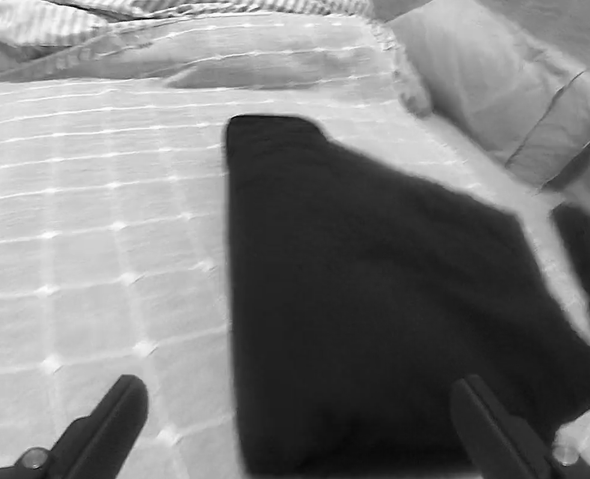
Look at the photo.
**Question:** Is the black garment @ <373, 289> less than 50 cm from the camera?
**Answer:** Yes

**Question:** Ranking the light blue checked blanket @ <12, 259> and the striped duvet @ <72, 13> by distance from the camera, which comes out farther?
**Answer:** The striped duvet

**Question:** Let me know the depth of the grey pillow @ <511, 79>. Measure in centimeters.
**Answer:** 68.1 cm

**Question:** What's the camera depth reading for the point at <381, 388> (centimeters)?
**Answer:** 15.4 cm

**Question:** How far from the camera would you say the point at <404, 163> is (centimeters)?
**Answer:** 55.7 cm

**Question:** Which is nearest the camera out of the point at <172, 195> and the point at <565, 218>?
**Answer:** The point at <172, 195>

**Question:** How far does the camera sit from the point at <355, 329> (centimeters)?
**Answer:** 17.7 cm

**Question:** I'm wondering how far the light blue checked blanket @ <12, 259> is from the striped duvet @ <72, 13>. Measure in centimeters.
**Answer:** 49.5 cm

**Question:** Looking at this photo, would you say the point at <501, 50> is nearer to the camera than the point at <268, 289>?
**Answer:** No

